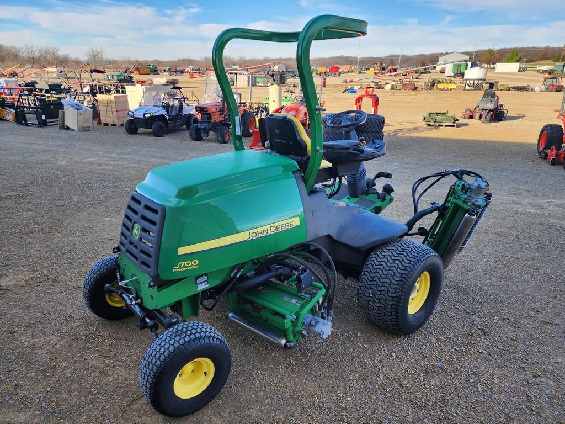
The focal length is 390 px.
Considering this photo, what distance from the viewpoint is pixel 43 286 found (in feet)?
12.6

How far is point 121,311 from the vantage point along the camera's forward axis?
3266mm

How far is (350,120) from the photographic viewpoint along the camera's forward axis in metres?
5.20

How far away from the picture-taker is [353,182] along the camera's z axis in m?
4.91

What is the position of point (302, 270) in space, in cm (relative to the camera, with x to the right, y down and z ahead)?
(14, 41, 276)

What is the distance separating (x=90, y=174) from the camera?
8258mm

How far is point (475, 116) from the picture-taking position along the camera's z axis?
16.7 meters

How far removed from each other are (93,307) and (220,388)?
1.33 m

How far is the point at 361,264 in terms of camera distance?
3346 millimetres

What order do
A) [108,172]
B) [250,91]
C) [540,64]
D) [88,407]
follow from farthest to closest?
[540,64]
[250,91]
[108,172]
[88,407]

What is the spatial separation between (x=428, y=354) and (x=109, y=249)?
365 cm

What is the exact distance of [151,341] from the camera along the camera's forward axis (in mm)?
3051

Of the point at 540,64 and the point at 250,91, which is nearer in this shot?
the point at 250,91

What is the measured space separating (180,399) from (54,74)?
55.8 m

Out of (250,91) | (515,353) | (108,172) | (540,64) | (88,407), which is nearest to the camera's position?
(88,407)

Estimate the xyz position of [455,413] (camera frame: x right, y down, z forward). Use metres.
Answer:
(1.06, 1.24, 2.42)

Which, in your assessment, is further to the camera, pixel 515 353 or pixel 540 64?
pixel 540 64

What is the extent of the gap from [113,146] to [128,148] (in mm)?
742

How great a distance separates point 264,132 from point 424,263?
1.67m

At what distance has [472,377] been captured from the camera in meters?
2.71

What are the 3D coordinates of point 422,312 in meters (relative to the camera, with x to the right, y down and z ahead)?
(1.15, 0.83, 3.22)

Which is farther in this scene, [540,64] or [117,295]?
[540,64]

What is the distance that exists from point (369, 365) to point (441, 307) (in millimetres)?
1122
